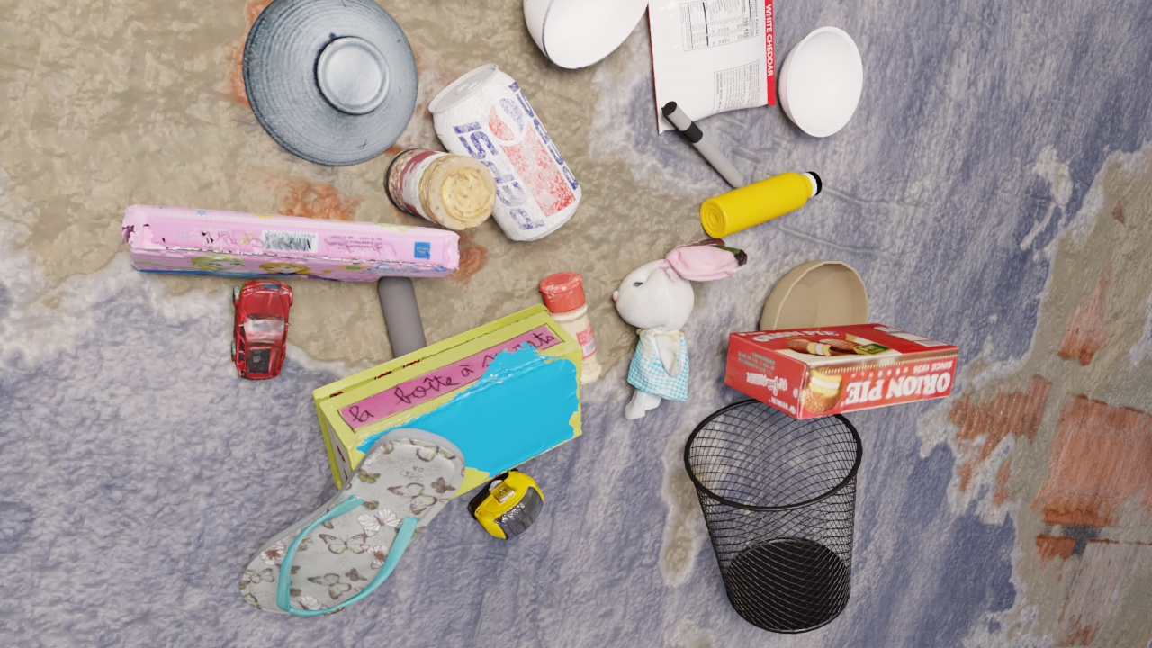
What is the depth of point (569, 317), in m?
0.774
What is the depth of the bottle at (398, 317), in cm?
70.6
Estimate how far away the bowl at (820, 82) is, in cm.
87.8
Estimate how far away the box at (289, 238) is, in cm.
61.2
